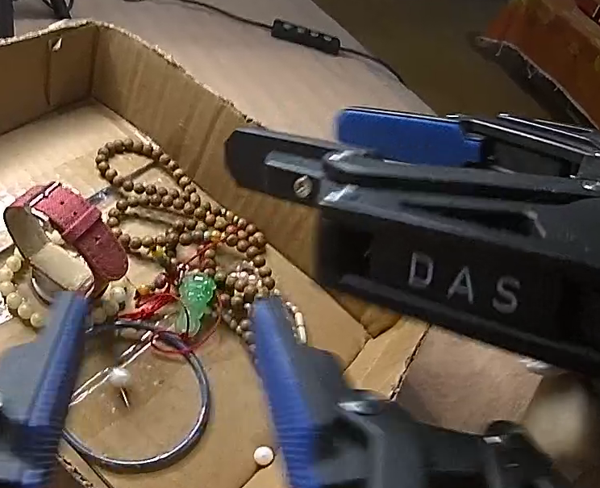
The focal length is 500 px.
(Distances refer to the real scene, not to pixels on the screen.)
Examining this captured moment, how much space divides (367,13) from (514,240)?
1569mm

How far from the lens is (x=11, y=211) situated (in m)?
0.20

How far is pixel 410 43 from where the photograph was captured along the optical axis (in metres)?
1.42

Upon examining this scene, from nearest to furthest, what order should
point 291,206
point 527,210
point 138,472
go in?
point 527,210 < point 138,472 < point 291,206

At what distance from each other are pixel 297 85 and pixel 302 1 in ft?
0.69

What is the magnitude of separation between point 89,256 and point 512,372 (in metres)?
0.27

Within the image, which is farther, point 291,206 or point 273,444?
point 291,206

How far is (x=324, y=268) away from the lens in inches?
3.75

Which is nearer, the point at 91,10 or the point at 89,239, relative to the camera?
the point at 89,239

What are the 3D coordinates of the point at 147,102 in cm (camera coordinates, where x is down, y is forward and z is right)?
(-8.6, 28.4, -9.1)

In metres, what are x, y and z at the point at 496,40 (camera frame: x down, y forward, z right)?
(-0.654, 1.530, 0.717)

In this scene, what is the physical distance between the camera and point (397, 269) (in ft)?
0.29

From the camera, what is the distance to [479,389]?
289mm

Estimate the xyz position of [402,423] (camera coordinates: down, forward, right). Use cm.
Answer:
(3.0, 7.9, 1.9)

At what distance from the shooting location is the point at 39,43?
0.801 feet

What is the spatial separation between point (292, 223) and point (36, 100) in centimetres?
17.5

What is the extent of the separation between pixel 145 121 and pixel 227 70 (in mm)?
125

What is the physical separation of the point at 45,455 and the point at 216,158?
9.04 inches

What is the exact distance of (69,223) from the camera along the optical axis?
0.595ft

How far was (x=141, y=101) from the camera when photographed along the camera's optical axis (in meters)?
0.29

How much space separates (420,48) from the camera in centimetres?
142.0

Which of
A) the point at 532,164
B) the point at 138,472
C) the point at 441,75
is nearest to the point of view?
the point at 532,164
